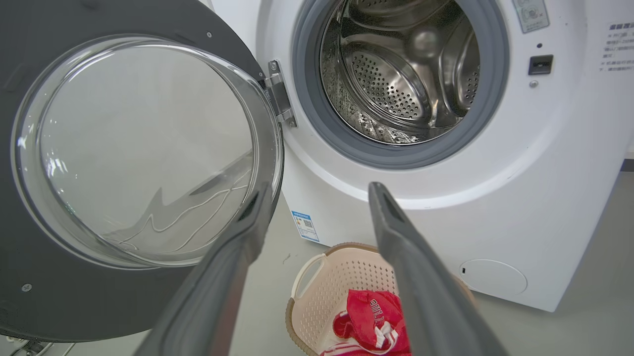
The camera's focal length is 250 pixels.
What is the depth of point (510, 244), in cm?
41.9
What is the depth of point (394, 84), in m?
0.77
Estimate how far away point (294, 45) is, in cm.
45.1
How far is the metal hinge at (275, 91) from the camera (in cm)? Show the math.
Real size ≈ 11.4 cm
Opposite edges: (268, 66), (284, 121)
Size in pixels = √((284 − 268)² + (121 − 66)²) = 57 px
Depth = focal length × real size / size in pixels = 250 × 11.4 / 57 = 50.0 cm
